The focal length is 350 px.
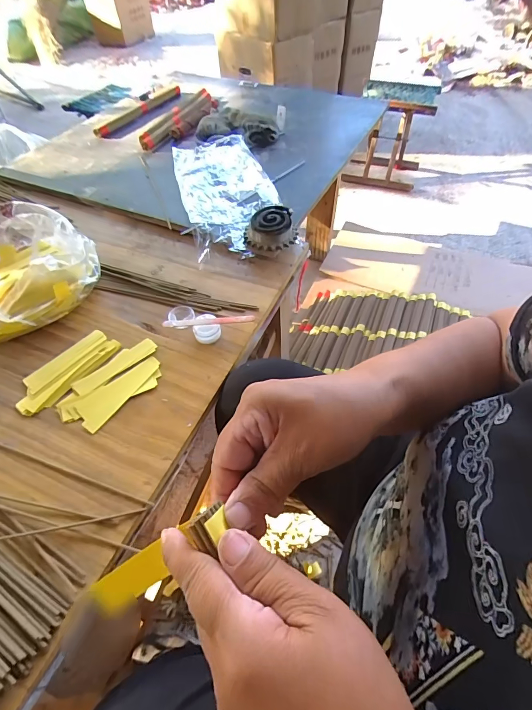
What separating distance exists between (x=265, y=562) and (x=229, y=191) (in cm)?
64.1

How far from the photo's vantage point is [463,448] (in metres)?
0.208

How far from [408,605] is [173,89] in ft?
4.119

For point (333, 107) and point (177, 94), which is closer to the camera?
point (333, 107)

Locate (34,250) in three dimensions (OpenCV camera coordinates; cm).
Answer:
(-38.0, -17.1, 57.3)

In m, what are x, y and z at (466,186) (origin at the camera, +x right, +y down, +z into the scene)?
(0.808, -0.681, 1.430)

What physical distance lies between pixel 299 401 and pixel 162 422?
0.275 meters

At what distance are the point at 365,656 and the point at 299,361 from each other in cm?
78.3

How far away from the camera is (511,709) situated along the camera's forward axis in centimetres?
12.6

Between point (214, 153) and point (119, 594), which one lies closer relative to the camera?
point (119, 594)

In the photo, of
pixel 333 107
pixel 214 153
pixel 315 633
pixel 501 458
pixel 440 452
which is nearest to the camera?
pixel 315 633

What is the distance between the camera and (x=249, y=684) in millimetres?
124

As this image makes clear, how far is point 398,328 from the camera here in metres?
0.861

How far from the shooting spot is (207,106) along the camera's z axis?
901mm

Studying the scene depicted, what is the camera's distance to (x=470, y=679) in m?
0.143

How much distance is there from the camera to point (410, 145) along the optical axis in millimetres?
1741

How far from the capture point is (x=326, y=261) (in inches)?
45.31

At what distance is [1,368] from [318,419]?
47.8 centimetres

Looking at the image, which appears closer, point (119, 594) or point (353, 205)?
point (119, 594)

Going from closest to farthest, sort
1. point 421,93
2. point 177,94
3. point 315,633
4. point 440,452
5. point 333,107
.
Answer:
point 315,633
point 440,452
point 333,107
point 177,94
point 421,93

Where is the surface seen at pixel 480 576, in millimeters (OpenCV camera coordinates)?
(95, 98, 157)

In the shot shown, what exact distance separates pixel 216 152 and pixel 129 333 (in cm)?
45.8

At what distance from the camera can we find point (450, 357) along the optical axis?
0.255m
